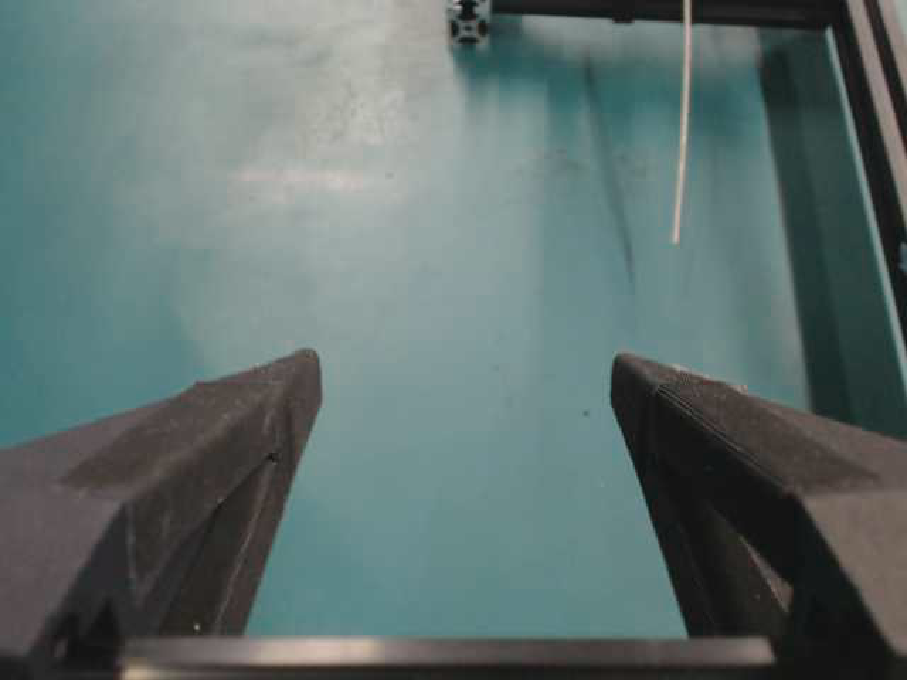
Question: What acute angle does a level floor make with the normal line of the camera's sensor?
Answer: 55°

